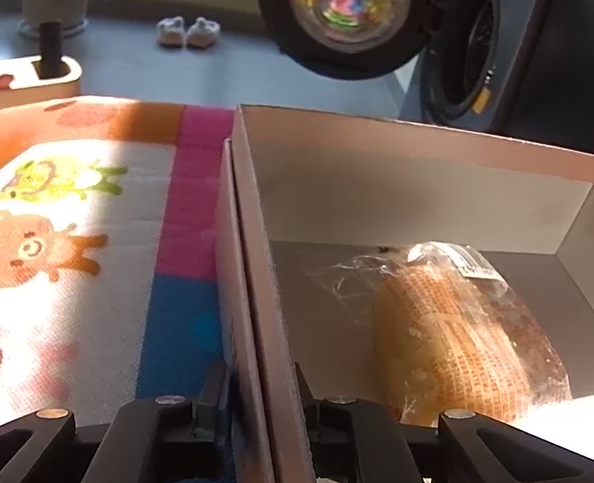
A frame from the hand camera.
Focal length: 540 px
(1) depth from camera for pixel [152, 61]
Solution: 173.9cm.
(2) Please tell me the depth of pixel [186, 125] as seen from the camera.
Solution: 31.1cm.
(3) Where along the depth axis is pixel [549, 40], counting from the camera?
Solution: 86.8cm.
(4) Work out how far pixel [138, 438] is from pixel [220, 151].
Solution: 22.6cm.
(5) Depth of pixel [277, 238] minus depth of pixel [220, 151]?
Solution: -5.6cm.
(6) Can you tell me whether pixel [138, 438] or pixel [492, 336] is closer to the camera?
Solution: Pixel [138, 438].
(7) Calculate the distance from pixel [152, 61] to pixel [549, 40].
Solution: 131.1cm.
